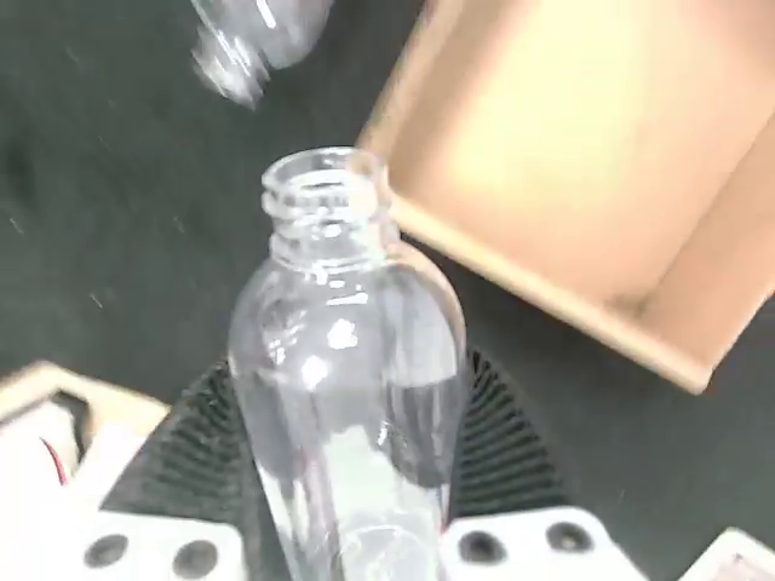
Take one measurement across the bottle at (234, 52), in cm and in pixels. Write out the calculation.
True size ~ 4.0 cm
Endpoints: (194, 52), (308, 52)
Size in pixels = 308 - 194 = 114 px
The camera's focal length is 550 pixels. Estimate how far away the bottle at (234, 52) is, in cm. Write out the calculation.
Distance from the camera = focal length * true size / size in pixels = 550 * 4.0 / 114 = 19.3 cm
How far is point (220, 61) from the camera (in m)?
0.198
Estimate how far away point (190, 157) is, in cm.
20.6
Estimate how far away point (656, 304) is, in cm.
24.4
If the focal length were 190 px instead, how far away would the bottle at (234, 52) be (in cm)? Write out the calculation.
Distance from the camera = focal length * true size / size in pixels = 190 * 4.0 / 114 = 6.7 cm
